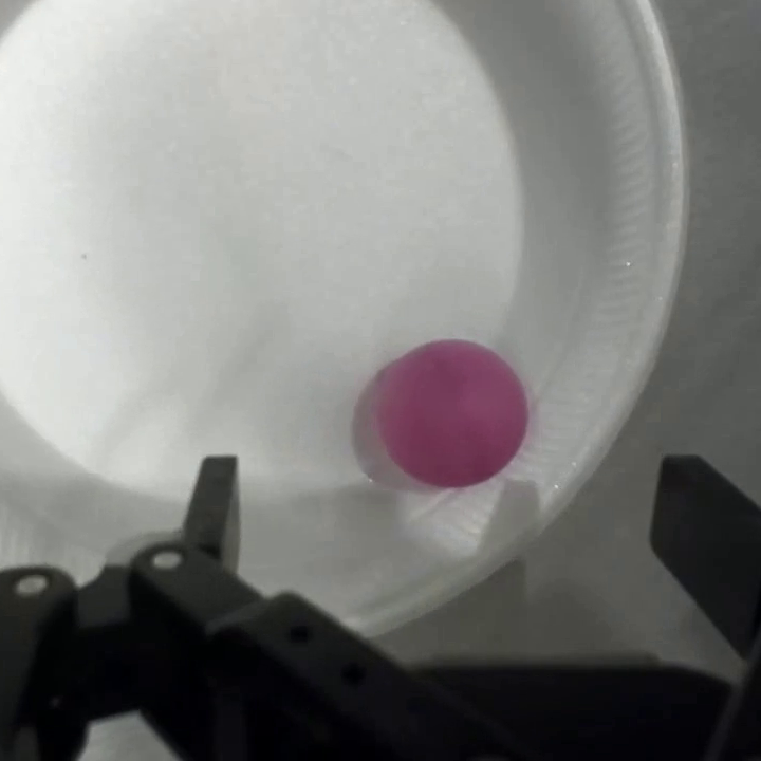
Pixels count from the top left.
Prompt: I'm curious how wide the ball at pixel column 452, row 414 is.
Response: Looks like 4.2 centimeters.

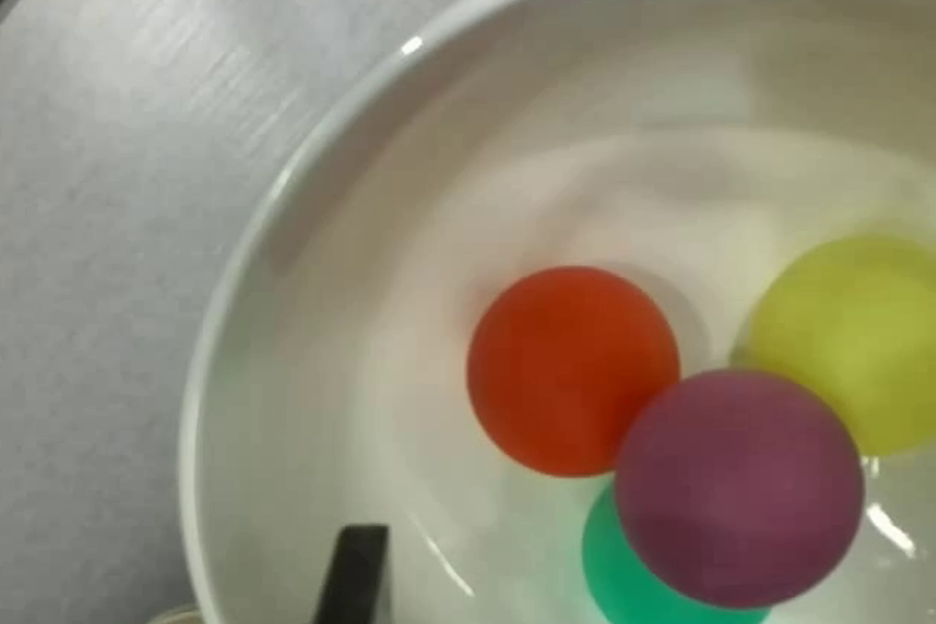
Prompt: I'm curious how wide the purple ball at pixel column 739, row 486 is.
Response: Looks like 4.2 centimeters.

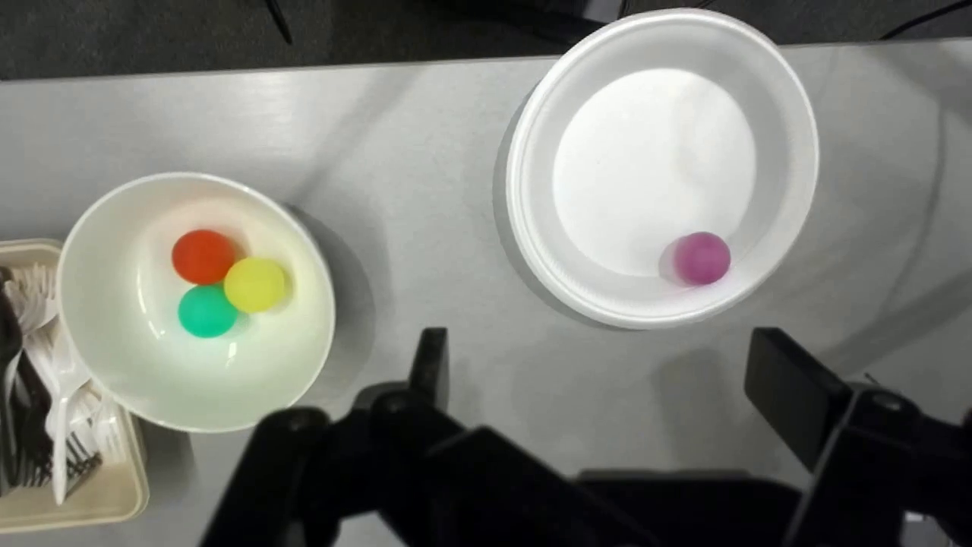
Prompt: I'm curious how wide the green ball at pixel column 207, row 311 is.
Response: Looks like 3.6 centimeters.

